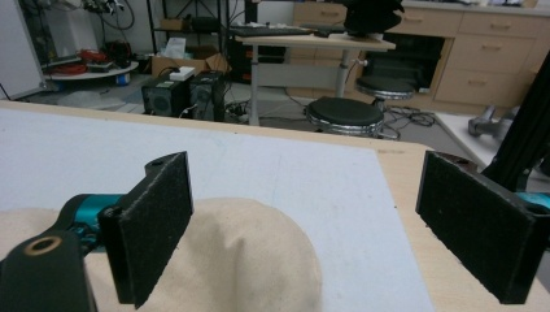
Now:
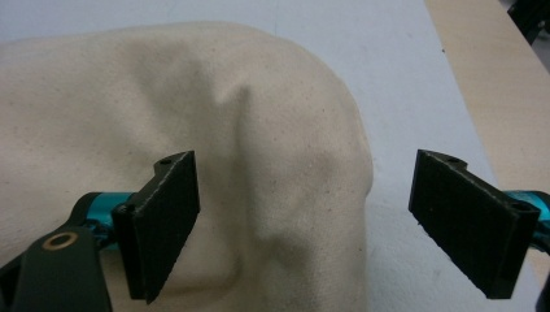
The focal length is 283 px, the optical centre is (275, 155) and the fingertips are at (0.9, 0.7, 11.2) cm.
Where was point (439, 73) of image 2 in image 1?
[390, 223]
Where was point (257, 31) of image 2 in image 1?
[254, 204]
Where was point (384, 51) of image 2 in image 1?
[350, 208]
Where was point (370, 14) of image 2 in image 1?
[341, 182]
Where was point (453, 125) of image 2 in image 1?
[400, 263]
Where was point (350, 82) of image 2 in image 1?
[321, 232]
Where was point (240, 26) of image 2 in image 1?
[244, 201]
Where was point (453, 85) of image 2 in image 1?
[401, 232]
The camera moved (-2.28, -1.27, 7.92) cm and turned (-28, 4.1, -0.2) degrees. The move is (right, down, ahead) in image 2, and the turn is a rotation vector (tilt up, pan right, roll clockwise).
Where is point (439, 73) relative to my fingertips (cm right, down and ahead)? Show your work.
In image 1: (390, 223)
Lens distortion: small
Without the rotation = (390, 223) rotated by (28, -4.1, 0.2) degrees = (367, 82)
Disparity in x = 367 - 439 = -72 px
Pixels from centre = 367 - 275 = 92 px
Depth = (focal length × move right - pixels from centre × move ahead) / disparity = (283 × (-2.28) - 92 × 7.92) / (-72) = (-645.24 - 728.64) / (-72) = -1373.88 / (-72) = 19.1 cm
Right of the camera = (x - centre x) × depth / focal length = (439 - 275) × 19.1 / 283 = 11.1 cm
Down from the camera = (y - centre y) × depth / focal length = (73 - 155) × 19.1 / 283 = -5.5 cm
From the fingertips = (right, down, depth) - fingertips = (11.1, -5.5, 19.1) - (0.9, 0.7, 11.2) = (10.2, -6.2, 7.9) cm
Would the fingertips close on that exact spot? no
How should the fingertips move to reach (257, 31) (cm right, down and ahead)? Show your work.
In image 1: (254, 204)
Lens distortion: small
Without the rotation = (254, 204) rotated by (28, -4.1, 0.2) degrees = (232, 62)
Disparity in y = 62 - 31 = 31 px
Pixels from centre = 62 - 155 = -93 px
Depth = (focal length × move down - pixels from centre × move ahead) / disparity = (283 × (-1.27) - (-93) × 7.92) / 31 = (-359.41 - (-736.56)) / 31 = 377.15 / 31 = 12.2 cm
Right of the camera = (x - centre x) × depth / focal length = (257 - 275) × 12.2 / 283 = -0.8 cm
Down from the camera = (y - centre y) × depth / focal length = (31 - 155) × 12.2 / 283 = -5.3 cm
From the fingertips = (right, down, depth) - fingertips = (-0.8, -5.3, 12.2) - (0.9, 0.7, 11.2) = (-1.7, -6.0, 1.0) cm
Would the fingertips close on that exact spot? no
